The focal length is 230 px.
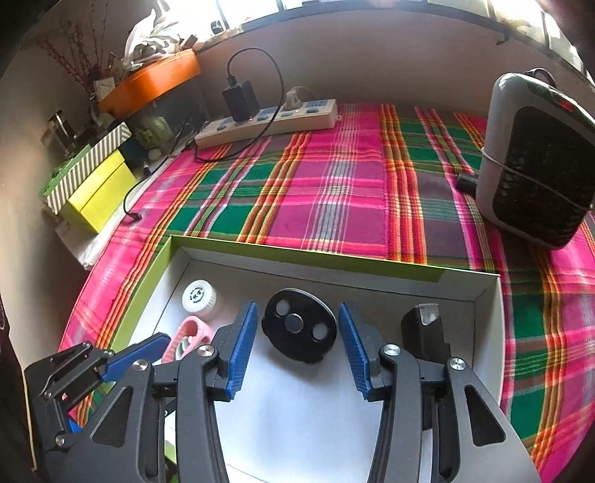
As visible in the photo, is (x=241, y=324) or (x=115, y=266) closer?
(x=241, y=324)

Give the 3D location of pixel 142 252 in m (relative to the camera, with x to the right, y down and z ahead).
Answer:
(-0.186, 0.004, 0.236)

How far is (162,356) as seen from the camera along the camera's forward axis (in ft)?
0.424

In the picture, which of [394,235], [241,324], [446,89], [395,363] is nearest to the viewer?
[395,363]

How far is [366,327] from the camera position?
92 millimetres

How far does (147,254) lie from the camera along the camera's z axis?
9.07 inches

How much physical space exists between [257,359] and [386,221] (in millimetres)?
143

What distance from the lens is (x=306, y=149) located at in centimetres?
27.3

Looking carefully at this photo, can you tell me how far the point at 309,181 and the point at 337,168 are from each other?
0.036 meters

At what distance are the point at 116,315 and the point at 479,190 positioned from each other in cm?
37.3

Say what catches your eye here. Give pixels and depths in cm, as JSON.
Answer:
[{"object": "black disc", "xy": [298, 329], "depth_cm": 11.7}, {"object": "plaid cloth", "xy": [335, 193], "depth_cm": 20.9}, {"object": "green-rimmed tray", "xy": [156, 268], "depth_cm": 16.4}]

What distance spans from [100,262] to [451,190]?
0.468 m

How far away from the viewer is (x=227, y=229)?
0.704 ft

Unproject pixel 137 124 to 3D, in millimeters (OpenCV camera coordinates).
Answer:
(-370, -293, 380)

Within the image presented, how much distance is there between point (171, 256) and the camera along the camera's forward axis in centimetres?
17.9

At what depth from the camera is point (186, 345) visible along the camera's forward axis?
0.136 metres

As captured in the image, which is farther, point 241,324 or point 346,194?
point 346,194

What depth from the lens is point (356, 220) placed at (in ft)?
0.605
